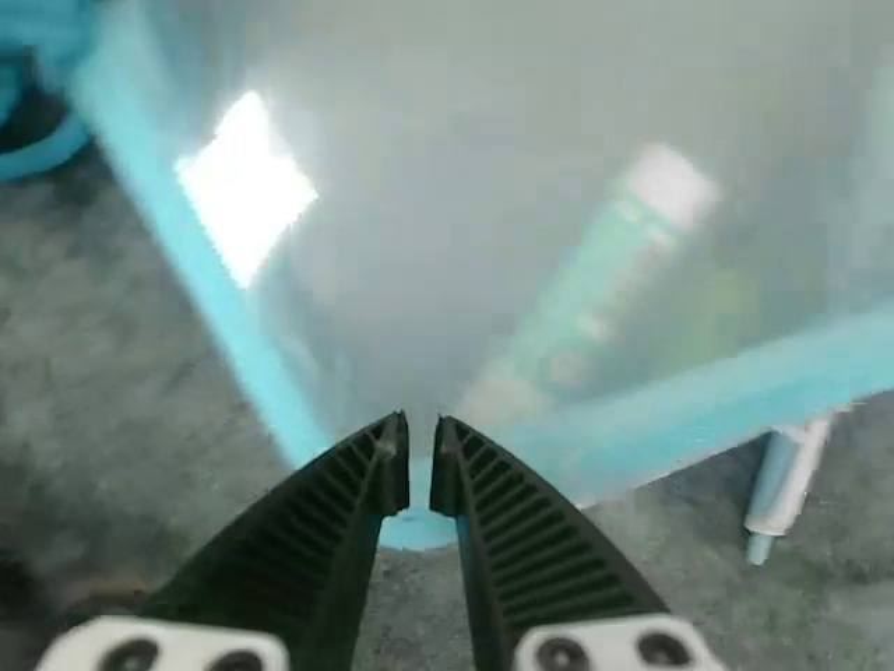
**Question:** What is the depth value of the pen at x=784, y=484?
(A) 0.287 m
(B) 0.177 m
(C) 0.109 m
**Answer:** (B)

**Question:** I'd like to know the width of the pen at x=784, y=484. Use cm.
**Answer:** 1.4 cm

